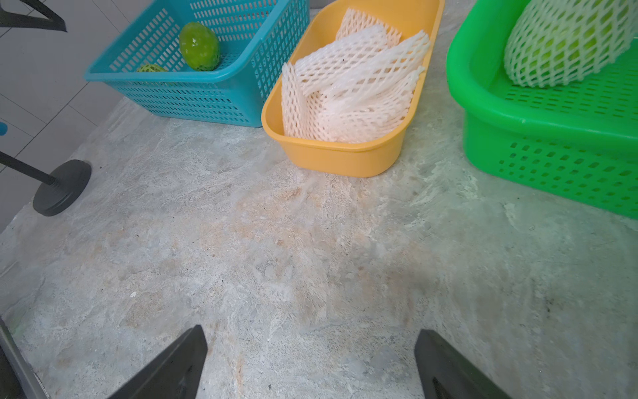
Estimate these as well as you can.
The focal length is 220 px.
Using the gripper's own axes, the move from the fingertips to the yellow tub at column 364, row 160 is 53 mm to the right, 31 mm up and 158 mm forward.
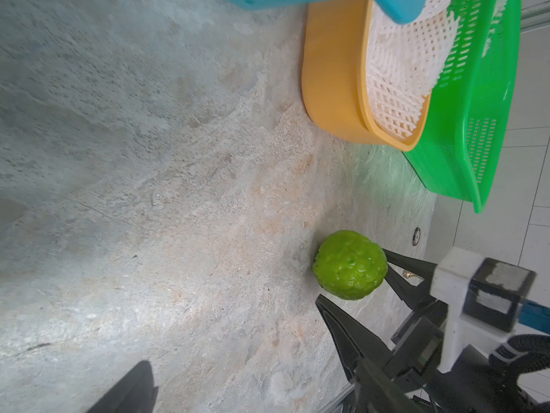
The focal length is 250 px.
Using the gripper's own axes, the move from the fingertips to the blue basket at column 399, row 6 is 66 mm to the right, 120 mm up and 83 mm forward.
